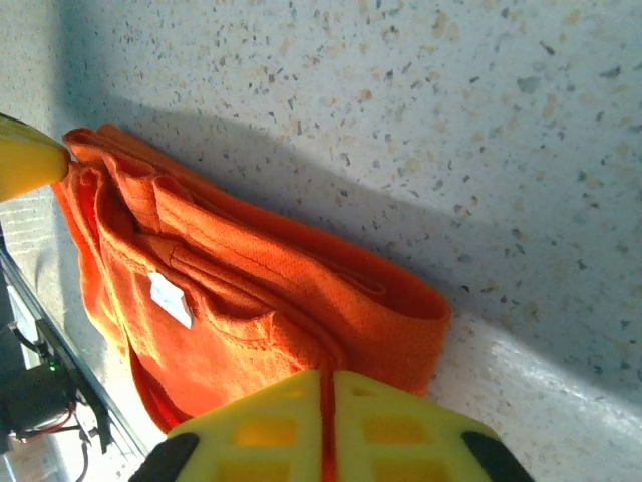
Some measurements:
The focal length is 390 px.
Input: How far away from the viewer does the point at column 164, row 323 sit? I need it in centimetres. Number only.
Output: 16
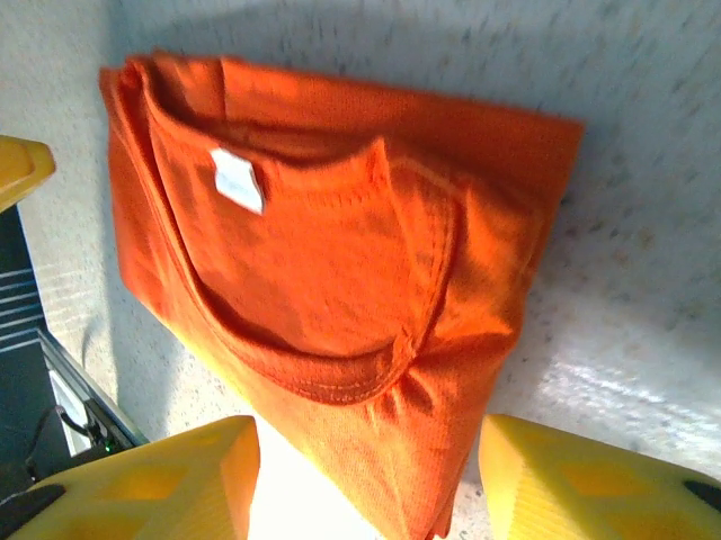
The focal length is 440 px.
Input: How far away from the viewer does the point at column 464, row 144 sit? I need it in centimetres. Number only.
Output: 10
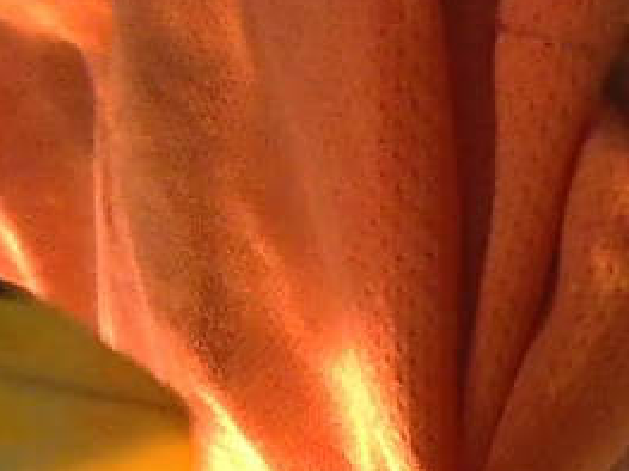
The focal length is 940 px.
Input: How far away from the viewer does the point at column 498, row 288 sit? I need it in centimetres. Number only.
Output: 9
